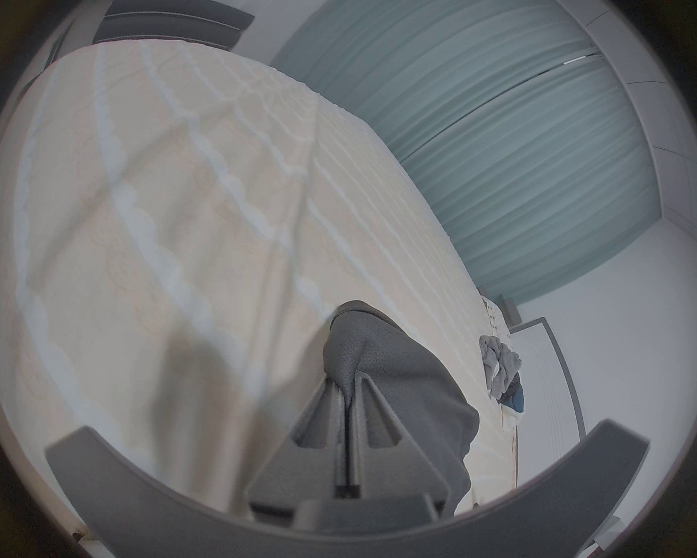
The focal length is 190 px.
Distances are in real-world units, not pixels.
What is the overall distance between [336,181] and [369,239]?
98 mm

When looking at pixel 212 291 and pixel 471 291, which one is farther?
pixel 471 291

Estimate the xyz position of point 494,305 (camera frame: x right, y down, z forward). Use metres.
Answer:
(1.124, 0.204, 1.209)

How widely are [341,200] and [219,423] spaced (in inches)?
9.93

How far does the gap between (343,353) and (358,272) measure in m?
0.112

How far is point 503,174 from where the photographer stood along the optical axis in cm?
100.9

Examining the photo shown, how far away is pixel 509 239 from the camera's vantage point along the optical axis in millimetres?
1211

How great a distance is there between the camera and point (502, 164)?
975mm

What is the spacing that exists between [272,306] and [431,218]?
915mm

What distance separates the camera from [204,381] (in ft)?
0.228

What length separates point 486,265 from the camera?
1.399 metres

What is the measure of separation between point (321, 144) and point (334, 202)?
148 mm

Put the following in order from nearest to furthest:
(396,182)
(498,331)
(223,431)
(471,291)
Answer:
1. (223,431)
2. (396,182)
3. (471,291)
4. (498,331)

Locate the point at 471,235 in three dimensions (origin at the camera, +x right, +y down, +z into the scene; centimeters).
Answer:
(99.2, -35.2, 133.4)

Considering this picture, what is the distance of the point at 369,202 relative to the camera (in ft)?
1.007

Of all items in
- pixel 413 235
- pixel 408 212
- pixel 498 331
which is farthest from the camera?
pixel 498 331

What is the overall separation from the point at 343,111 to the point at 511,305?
2017 millimetres

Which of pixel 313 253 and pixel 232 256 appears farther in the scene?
pixel 313 253

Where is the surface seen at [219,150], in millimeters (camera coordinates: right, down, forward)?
(-111, -111, 124)

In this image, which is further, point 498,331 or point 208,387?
point 498,331

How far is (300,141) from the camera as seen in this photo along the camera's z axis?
0.726 ft

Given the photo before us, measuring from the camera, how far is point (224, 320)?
89 millimetres

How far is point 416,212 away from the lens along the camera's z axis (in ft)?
1.975
